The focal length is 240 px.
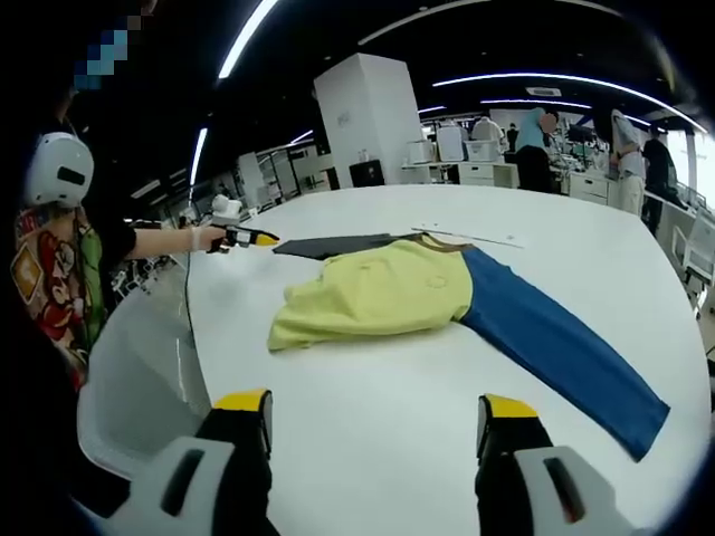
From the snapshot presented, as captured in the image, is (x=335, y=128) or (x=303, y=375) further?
(x=335, y=128)

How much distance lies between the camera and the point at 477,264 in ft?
1.26

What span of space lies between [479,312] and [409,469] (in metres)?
0.21

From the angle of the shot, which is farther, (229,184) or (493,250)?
(229,184)

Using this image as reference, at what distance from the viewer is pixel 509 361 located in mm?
215

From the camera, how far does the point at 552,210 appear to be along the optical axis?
0.57m

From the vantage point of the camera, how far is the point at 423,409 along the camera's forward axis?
0.20 metres

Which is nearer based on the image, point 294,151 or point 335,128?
point 335,128

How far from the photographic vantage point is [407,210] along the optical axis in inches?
30.69

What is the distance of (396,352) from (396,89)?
11.416 feet

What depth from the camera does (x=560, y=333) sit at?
218 millimetres

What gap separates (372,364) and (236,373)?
0.20 m

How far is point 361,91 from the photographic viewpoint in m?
2.19

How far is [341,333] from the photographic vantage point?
30.7cm

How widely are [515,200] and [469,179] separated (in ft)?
5.26

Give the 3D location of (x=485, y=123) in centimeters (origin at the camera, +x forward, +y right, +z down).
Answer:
(295.2, 193.7, -275.3)

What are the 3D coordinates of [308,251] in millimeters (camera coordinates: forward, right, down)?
(617, -168, -91)
